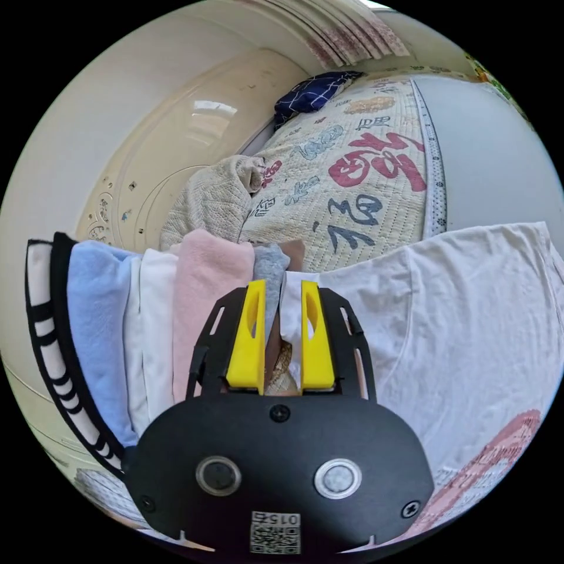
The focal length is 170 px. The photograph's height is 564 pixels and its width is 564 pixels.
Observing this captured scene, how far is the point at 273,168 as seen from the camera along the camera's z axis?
0.502m

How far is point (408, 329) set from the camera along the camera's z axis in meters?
0.141

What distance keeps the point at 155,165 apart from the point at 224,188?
61.7cm

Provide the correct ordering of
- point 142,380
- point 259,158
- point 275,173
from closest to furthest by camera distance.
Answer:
point 142,380 → point 275,173 → point 259,158

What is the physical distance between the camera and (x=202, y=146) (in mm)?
695

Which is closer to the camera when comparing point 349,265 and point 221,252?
point 221,252

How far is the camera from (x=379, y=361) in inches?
6.05

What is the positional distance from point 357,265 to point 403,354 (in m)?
0.137

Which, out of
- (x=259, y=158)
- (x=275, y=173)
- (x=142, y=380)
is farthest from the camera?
(x=259, y=158)

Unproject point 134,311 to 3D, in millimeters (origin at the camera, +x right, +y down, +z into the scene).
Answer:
(-187, 31, 163)

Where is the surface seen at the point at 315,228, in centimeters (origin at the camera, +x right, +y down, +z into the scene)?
(7.0, -11.3, 30.4)

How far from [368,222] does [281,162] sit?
429 millimetres

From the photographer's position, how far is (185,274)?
0.186 m

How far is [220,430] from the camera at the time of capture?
0.128ft

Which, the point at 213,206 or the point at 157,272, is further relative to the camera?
the point at 213,206

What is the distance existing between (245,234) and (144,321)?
0.356 meters

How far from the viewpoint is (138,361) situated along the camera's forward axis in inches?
6.28

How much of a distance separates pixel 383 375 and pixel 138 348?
0.295m

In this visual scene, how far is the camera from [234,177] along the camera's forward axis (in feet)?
1.506

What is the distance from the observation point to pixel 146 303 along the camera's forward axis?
0.173m

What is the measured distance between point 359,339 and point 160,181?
3.554ft

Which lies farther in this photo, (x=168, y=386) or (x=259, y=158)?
(x=259, y=158)

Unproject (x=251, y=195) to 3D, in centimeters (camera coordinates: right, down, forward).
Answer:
(-9.9, -32.0, 52.6)
